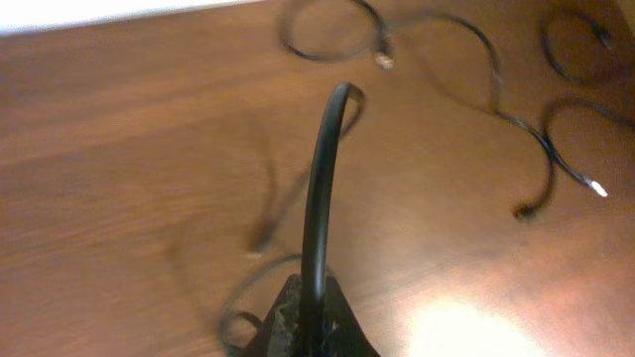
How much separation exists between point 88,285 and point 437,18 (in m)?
0.58

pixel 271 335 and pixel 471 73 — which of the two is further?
pixel 471 73

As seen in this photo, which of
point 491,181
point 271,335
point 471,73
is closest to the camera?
point 271,335

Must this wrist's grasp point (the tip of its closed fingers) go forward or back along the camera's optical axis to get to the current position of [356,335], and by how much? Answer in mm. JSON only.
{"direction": "back", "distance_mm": 33}

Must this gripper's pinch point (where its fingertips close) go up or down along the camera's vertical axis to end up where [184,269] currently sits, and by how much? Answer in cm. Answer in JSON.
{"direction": "down", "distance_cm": 6.3}

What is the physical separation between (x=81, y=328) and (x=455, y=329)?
41.3 centimetres

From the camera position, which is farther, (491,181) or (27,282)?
(491,181)

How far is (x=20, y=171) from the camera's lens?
336mm

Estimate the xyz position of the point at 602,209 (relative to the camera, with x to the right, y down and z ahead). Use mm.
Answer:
(428, 45, 479)

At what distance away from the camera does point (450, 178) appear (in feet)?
1.44

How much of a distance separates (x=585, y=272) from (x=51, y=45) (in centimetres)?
74.9

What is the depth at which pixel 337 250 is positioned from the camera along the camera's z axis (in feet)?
1.26

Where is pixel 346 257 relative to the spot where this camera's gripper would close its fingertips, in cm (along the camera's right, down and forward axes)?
(3.5, 5.9, 29.0)

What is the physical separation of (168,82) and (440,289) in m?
0.42

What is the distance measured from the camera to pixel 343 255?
0.39 m

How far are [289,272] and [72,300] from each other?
0.720ft

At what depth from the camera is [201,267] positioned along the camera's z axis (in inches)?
13.83

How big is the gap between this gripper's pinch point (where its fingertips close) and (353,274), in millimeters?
301

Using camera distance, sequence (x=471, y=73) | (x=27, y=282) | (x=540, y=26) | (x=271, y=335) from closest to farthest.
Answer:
(x=271, y=335) → (x=27, y=282) → (x=471, y=73) → (x=540, y=26)

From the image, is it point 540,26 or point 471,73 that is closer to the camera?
point 471,73

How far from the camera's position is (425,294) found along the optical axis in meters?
0.40

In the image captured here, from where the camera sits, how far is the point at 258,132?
398mm

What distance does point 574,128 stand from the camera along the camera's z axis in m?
0.50

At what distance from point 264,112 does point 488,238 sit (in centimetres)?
33.9

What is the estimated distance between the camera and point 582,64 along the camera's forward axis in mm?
537

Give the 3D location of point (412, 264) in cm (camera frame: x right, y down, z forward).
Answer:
(11.7, 10.5, 40.0)

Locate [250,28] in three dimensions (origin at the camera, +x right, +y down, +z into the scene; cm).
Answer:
(-9.0, -20.1, 42.6)
